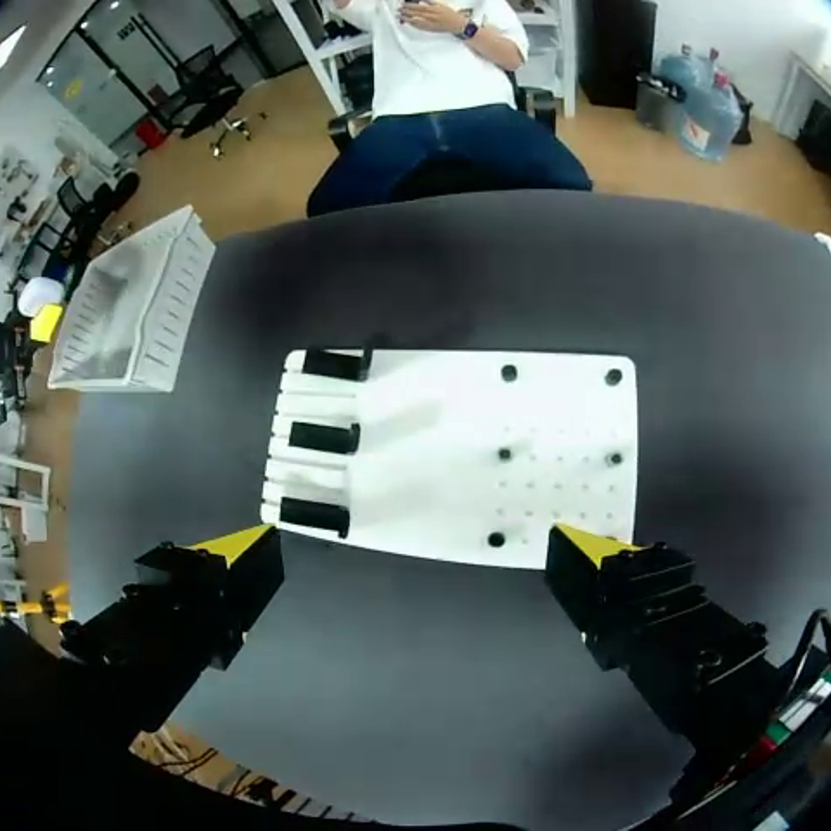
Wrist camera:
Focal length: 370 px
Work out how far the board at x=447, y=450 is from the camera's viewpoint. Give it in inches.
The depth is 10.6 in.

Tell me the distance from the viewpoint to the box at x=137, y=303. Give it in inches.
Looks like 17.7 in.

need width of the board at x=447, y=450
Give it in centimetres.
roughly 16.0 cm

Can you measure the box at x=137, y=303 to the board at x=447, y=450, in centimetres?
roughly 56.2 cm

